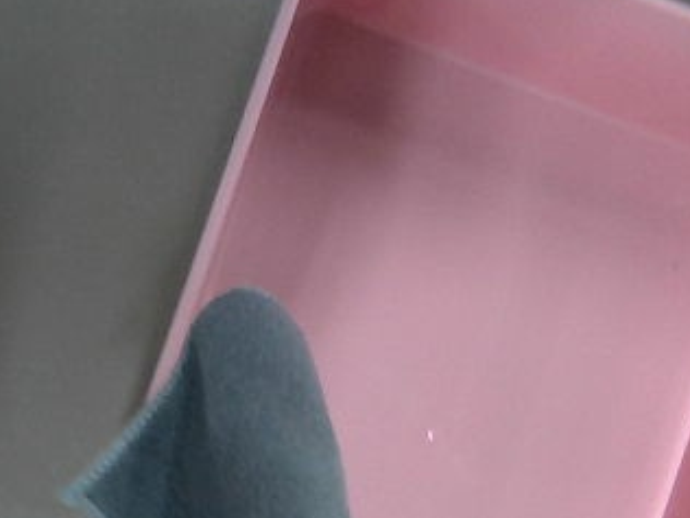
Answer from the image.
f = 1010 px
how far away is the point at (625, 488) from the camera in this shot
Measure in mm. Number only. 441
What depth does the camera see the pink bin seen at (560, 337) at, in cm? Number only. 43.9
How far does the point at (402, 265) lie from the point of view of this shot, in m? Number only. 0.428
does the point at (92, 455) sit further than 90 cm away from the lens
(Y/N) N.
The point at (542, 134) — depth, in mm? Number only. 442
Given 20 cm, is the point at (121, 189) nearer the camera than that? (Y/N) N.
